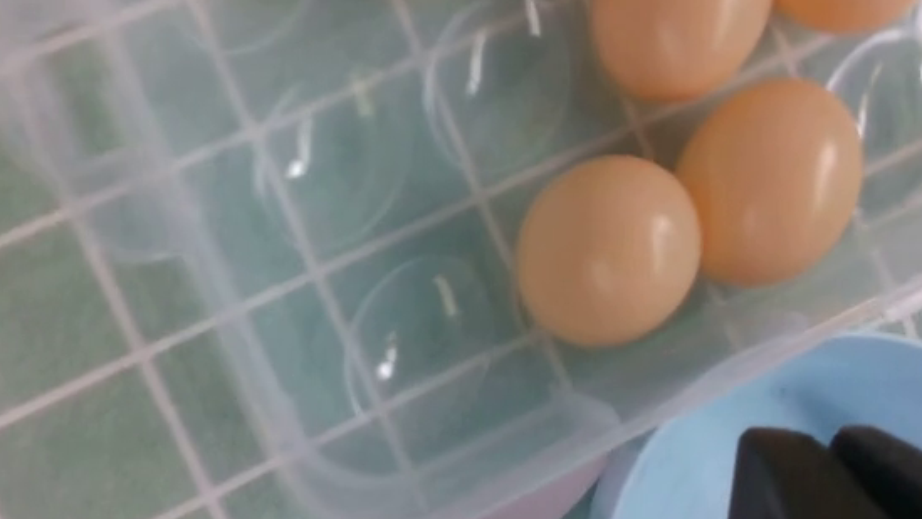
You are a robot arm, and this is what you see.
Q1. How much jaw opening does the egg at pixel 608,246 require?
A1. 4 cm

